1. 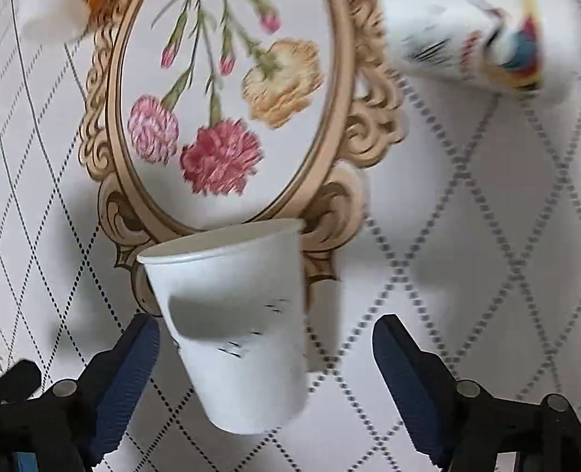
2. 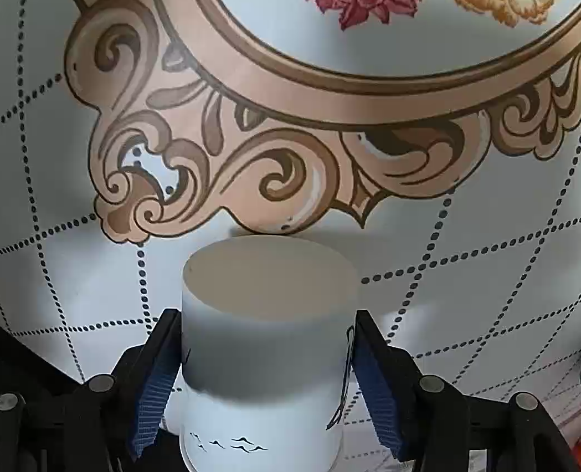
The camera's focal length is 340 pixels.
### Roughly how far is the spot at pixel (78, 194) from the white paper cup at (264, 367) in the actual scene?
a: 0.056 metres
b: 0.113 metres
b

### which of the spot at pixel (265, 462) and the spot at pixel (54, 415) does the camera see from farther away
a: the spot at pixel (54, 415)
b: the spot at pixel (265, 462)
b

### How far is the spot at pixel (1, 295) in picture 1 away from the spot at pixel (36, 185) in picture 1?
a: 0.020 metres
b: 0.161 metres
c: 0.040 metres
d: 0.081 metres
b

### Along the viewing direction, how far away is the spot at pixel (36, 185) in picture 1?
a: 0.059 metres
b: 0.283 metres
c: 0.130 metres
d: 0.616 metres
b

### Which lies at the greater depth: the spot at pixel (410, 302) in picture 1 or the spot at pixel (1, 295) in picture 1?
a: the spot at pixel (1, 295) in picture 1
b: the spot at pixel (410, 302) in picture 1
a

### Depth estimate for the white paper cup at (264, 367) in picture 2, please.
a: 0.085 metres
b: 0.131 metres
a

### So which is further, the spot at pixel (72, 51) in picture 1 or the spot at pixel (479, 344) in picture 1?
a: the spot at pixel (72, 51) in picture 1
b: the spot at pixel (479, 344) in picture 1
a

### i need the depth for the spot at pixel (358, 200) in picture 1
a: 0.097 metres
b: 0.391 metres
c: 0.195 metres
c

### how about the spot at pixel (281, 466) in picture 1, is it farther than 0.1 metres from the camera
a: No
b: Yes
b

